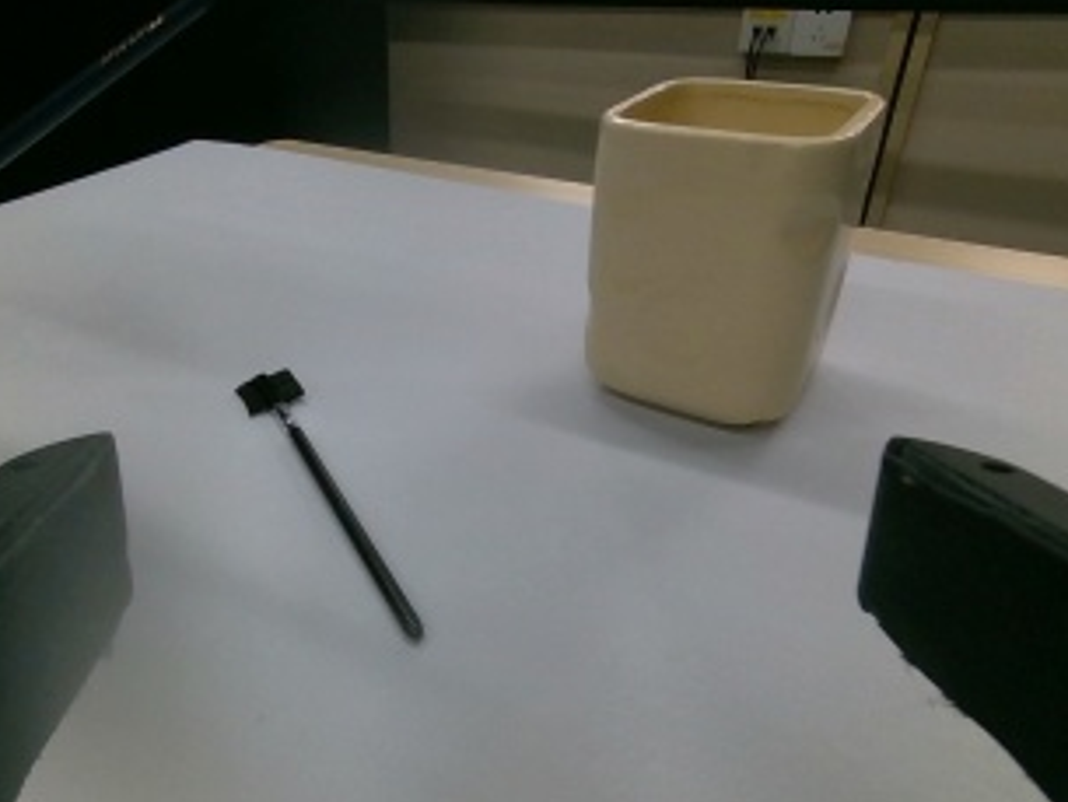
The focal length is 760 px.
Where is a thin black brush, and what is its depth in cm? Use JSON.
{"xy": [348, 506], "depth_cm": 26.2}
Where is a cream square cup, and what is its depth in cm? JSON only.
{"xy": [726, 253], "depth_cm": 25.1}
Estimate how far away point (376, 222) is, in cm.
50.5
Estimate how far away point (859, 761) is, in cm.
17.9
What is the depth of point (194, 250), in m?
0.48
